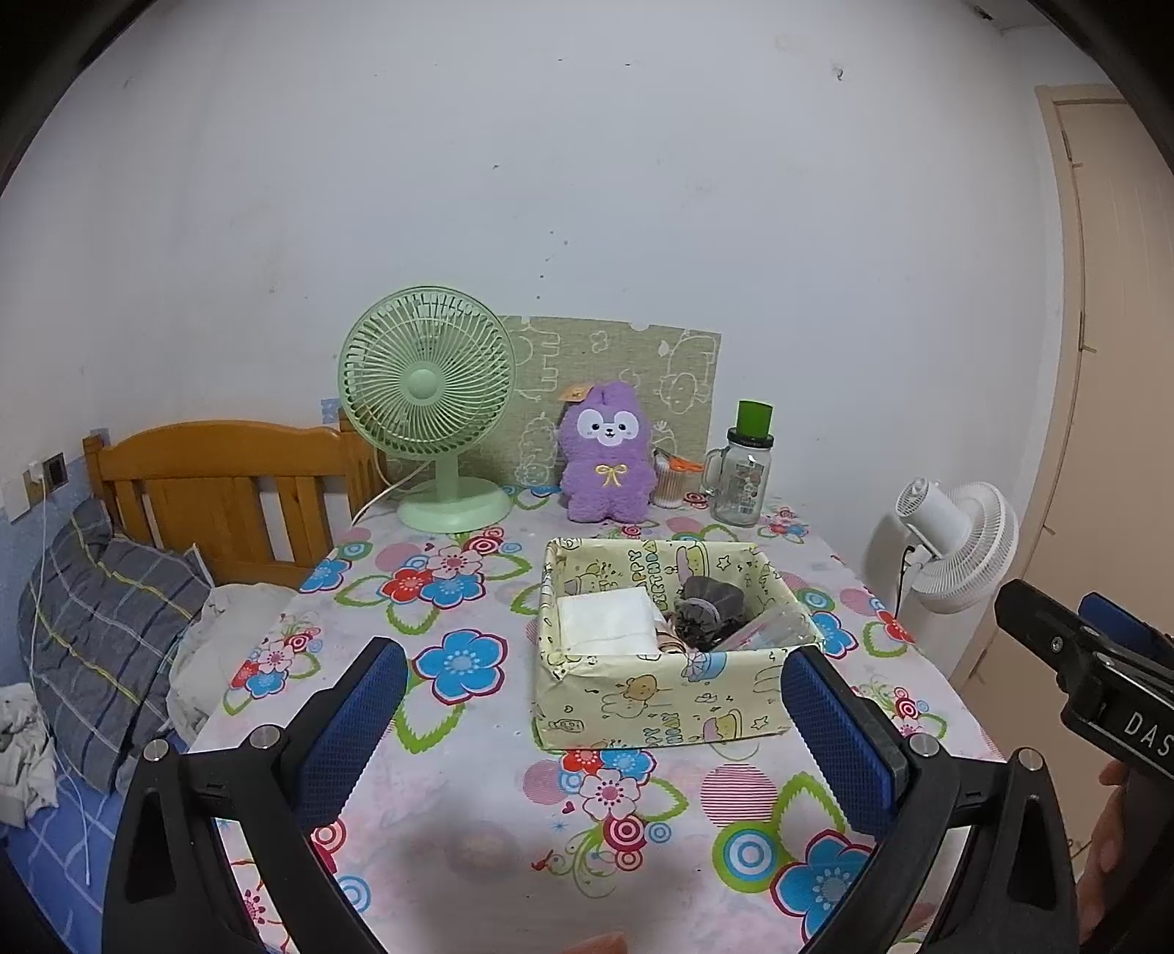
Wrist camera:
Set the gripper width for the purple plush toy at (609,478): how wide is it?
A: 344 millimetres
B: 125 millimetres
C: 76 millimetres
D: 208 millimetres
Answer: B
The pale yellow cartoon-print box at (666,697) — depth?
A: 269 millimetres
B: 159 millimetres
Answer: A
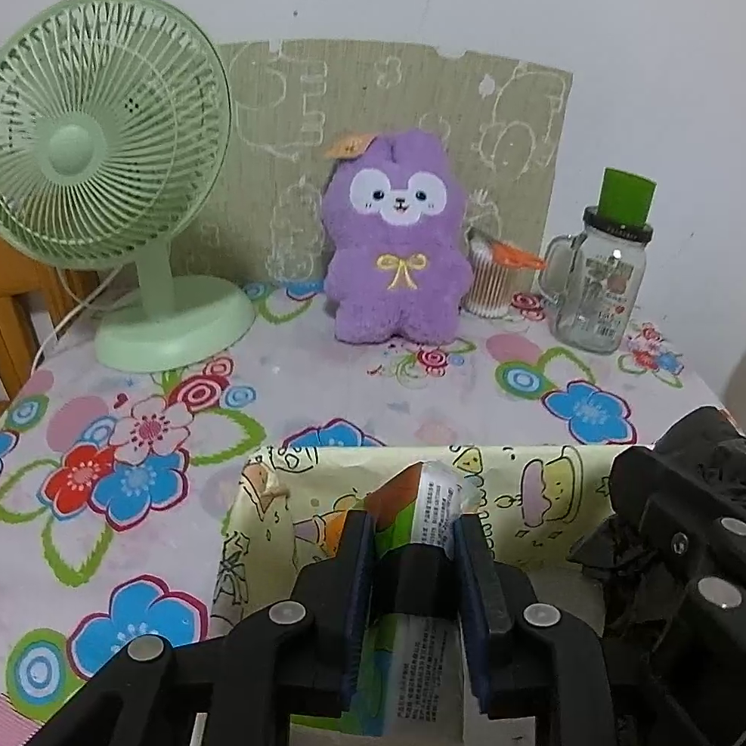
The green fan at (98,134) — depth?
A: 336 millimetres
B: 868 millimetres
C: 540 millimetres
D: 209 millimetres
Answer: D
